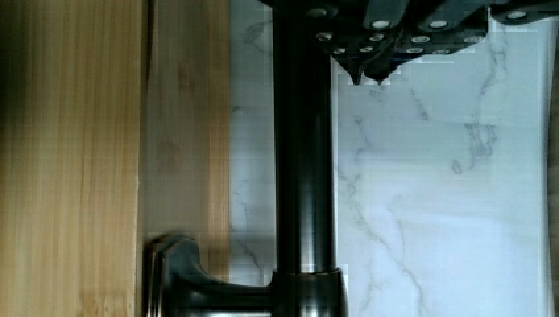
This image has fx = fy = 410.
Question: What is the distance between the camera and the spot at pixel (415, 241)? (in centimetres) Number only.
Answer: 23.2

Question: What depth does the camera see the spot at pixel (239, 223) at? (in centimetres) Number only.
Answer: 23.3

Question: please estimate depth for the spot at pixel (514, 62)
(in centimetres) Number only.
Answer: 24.0

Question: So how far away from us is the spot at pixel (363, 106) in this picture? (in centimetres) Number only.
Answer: 24.3

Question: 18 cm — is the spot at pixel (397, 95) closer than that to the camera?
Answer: no

